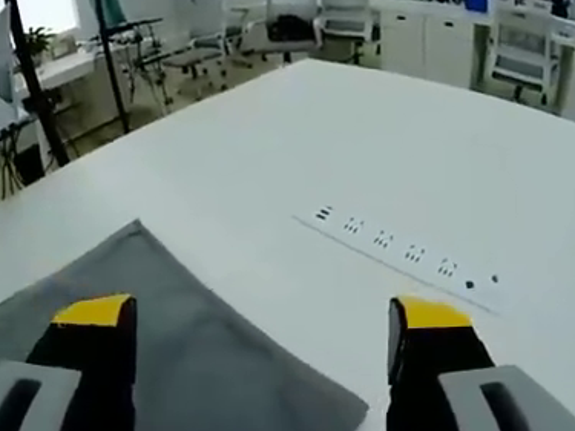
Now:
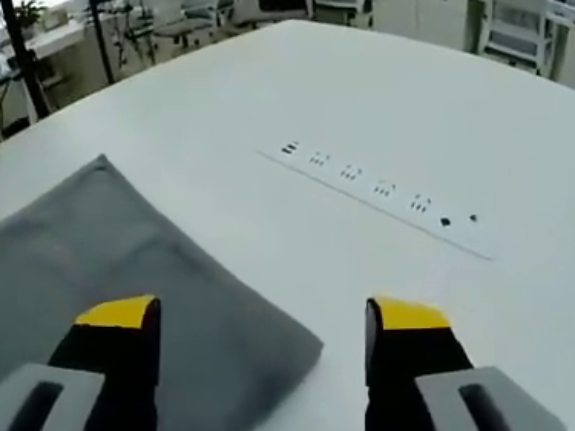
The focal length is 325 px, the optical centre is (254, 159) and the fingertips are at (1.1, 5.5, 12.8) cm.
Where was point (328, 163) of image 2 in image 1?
[362, 229]
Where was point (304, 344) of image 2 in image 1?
[349, 408]
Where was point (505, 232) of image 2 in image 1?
[517, 285]
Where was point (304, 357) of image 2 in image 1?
[349, 420]
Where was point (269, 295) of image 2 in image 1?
[315, 365]
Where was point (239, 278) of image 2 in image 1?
[288, 351]
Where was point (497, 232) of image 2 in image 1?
[512, 287]
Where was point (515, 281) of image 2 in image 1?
[529, 334]
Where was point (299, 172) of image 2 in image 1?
[333, 239]
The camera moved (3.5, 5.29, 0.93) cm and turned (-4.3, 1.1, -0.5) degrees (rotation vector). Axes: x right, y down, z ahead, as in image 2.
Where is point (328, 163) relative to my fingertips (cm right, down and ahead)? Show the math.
Same point in image 1: (362, 229)
Lens distortion: too large to triangulate
Depth by eye ≈ 37.0 cm
Right of the camera ≈ 8.7 cm
Down from the camera ≈ 0.4 cm
From the fingertips = (right, down, depth) − fingertips = (8.7, 0.4, 37.0) − (1.1, 5.5, 12.8) = (7.6, -5.1, 24.2) cm
Is that point where the fingertips would close? no
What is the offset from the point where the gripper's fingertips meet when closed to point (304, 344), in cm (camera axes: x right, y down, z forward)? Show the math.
Same point in image 1: (349, 408)
Lens distortion: too large to triangulate
Depth by eye ≈ 20.4 cm
Right of the camera ≈ 3.6 cm
Down from the camera ≈ 13.3 cm
From the fingertips = (right, down, depth) − fingertips = (3.6, 13.3, 20.4) − (1.1, 5.5, 12.8) = (2.5, 7.8, 7.6) cm
Is that point where the fingertips would close? no
